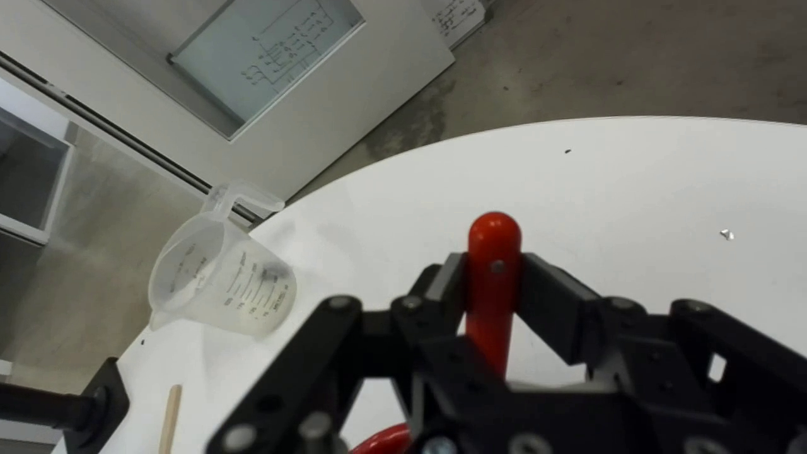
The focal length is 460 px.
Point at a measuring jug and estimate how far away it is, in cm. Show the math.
Location: (246, 284)
Opposite edges: (219, 328), (229, 185)
Span in the image = √((229 - 219)² + (328 - 185)²) = 143 px
Physical span ≈ 11.3 cm
Distance from the camera = focal length × physical span / span in the image = 460 × 11.3 / 143 = 36.3 cm
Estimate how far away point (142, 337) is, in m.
0.495
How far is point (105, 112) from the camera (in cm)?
120.4
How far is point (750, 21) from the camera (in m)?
1.073
